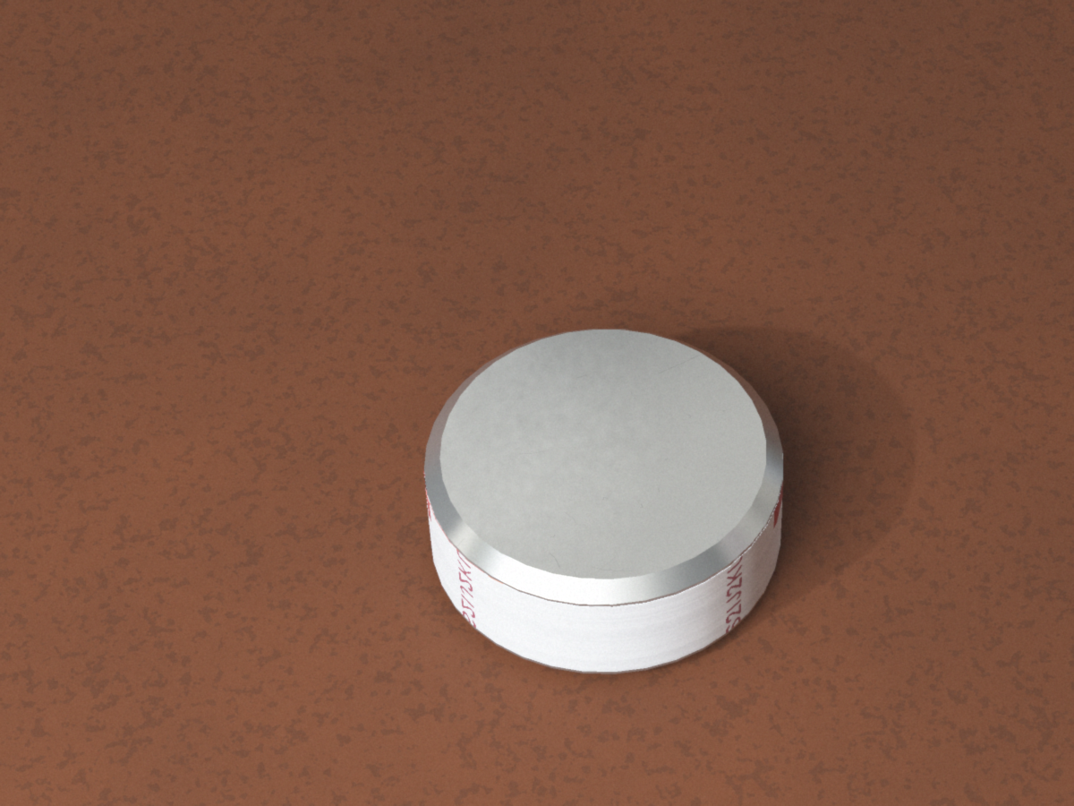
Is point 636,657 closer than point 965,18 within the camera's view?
Yes

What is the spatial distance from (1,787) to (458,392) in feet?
0.466

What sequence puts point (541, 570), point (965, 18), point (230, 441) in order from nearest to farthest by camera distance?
1. point (541, 570)
2. point (230, 441)
3. point (965, 18)

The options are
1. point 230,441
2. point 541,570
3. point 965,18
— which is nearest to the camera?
point 541,570

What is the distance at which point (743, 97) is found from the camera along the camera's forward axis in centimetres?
80.2

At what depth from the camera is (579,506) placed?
662 mm

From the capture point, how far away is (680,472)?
668 mm

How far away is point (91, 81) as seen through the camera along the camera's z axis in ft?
2.678

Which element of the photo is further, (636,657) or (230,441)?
(230,441)

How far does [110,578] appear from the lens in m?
0.698

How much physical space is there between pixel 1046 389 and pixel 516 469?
0.147 metres

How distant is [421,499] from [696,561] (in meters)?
0.089

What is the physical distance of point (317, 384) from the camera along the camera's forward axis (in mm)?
737

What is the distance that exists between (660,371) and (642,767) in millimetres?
97

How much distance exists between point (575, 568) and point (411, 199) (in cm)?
16.5

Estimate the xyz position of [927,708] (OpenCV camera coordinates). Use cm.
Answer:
(9.1, 7.1, 66.4)

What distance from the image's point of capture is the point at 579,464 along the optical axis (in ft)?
2.200

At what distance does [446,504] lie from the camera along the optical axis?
2.183 ft

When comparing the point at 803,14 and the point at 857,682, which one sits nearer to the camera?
the point at 857,682

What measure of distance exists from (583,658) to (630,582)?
0.027m

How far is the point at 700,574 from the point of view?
0.652 m

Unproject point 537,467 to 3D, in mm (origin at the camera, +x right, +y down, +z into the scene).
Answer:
(0, 15, 670)

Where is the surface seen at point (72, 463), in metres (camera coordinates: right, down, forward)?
(-0.117, 0.015, 0.723)
